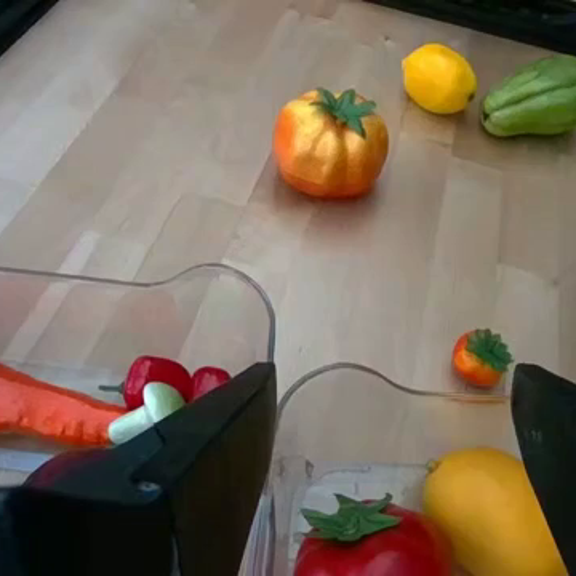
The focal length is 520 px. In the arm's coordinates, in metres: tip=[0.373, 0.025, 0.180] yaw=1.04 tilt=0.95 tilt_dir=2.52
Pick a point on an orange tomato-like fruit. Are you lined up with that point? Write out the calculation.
Orange tomato-like fruit: at (328, 128)
Going straight down, the gripper lands at: (340, 510)
Gap right in the picture ~ -0.011 m
Gap up in the picture ~ 0.235 m
Picture right, in the arm's axes = (cos(yaw), sin(yaw)) = (cos(1.04), sin(1.04)) = (0.506, 0.862)
Picture up, in the arm's axes = (-sin(yaw), cos(yaw)) = (-0.862, 0.506)
Move = gap right * picture right + gap up * picture up = -0.011 * (0.506, 0.862) + 0.235 * (-0.862, 0.506) = (-0.208, 0.109) m
New position = tip + move = (0.373, 0.025) + (-0.208, 0.109) = (0.165, 0.134) m
Distance to move = sqrt((-0.208)**2 + 0.109**2) = 0.235 m
Lined up (within 0.02 m)? 0.235 >= 0.02, so no
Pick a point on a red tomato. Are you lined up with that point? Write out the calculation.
Red tomato: at (407, 551)
Going straight down, the gripper lands at: (340, 510)
Gap right in the picture ~ 0.025 m
Gap up in the picture ~ -0.018 m
Picture right, in the arm's axes = (cos(yaw), sin(yaw)) = (cos(1.04), sin(1.04)) = (0.506, 0.862)
Picture up, in the arm's axes = (-sin(yaw), cos(yaw)) = (-0.862, 0.506)
Move = gap right * picture right + gap up * picture up = 0.025 * (0.506, 0.862) + (-0.018) * (-0.862, 0.506) = (0.028, 0.012) m
New position = tip + move = (0.373, 0.025) + (0.028, 0.012) = (0.401, 0.037) m
Distance to move = sqrt(0.028**2 + 0.012**2) = 0.030 m
Lined up (within 0.02 m)? 0.030 >= 0.02, so no
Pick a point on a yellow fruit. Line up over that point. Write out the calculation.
Yellow fruit: at (439, 79)
Going straight down, the gripper lands at: (340, 510)
Gap right in the picture ~ 0.078 m
Gap up in the picture ~ 0.335 m
Picture right, in the arm's axes = (cos(yaw), sin(yaw)) = (cos(1.04), sin(1.04)) = (0.506, 0.862)
Picture up, in the arm's axes = (-sin(yaw), cos(yaw)) = (-0.862, 0.506)
Move = gap right * picture right + gap up * picture up = 0.078 * (0.506, 0.862) + 0.335 * (-0.862, 0.506) = (-0.249, 0.237) m
New position = tip + move = (0.373, 0.025) + (-0.249, 0.237) = (0.124, 0.262) m
Distance to move = sqrt((-0.249)**2 + 0.237**2) = 0.344 m
Lined up before moving (within 0.02 m)? 0.344 >= 0.02, so no
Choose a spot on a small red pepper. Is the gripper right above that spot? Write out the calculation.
Small red pepper: at (154, 368)
Going straight down, the gripper lands at: (340, 510)
Gap right in the picture ~ -0.095 m
Gap up in the picture ~ 0.072 m
Picture right, in the arm's axes = (cos(yaw), sin(yaw)) = (cos(1.04), sin(1.04)) = (0.506, 0.862)
Picture up, in the arm's axes = (-sin(yaw), cos(yaw)) = (-0.862, 0.506)
Move = gap right * picture right + gap up * picture up = -0.095 * (0.506, 0.862) + 0.072 * (-0.862, 0.506) = (-0.110, -0.045) m
New position = tip + move = (0.373, 0.025) + (-0.110, -0.045) = (0.263, -0.020) m
Distance to move = sqrt((-0.110)**2 + (-0.045)**2) = 0.119 m
Lined up (within 0.02 m)? 0.119 >= 0.02, so no
